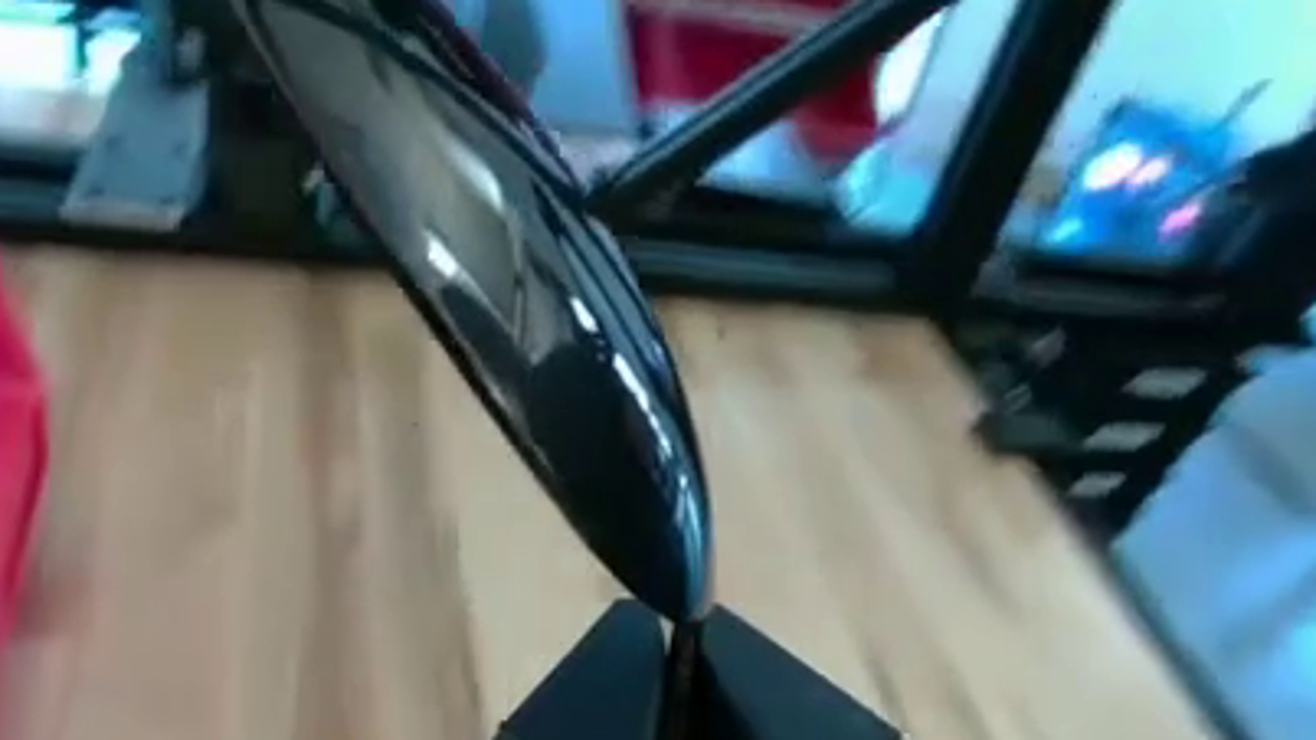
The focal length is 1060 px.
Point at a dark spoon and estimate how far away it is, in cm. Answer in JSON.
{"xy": [440, 158], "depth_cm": 9.2}
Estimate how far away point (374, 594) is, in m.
0.366
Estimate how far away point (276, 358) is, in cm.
45.0
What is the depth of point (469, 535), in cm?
39.5
